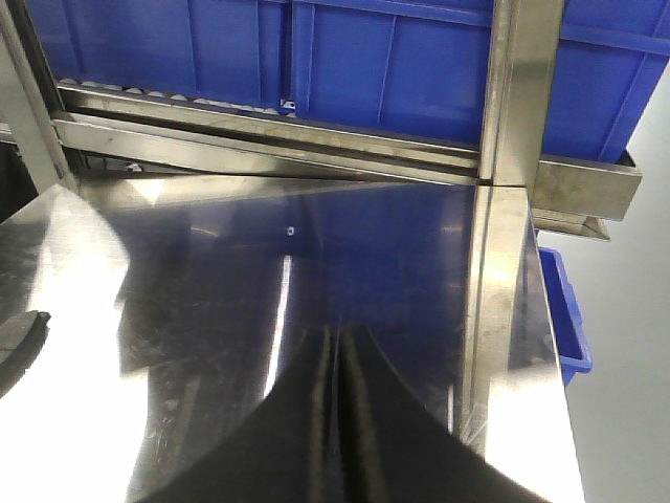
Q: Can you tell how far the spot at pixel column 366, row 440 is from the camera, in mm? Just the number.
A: 74
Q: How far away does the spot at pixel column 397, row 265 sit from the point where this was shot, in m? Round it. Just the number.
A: 0.51
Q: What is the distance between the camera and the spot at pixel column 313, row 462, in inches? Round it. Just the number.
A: 3
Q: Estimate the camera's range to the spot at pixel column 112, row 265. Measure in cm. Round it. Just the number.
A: 53
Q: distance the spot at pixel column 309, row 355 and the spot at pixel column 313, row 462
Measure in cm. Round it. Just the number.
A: 3
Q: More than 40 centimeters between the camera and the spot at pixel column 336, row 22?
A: Yes
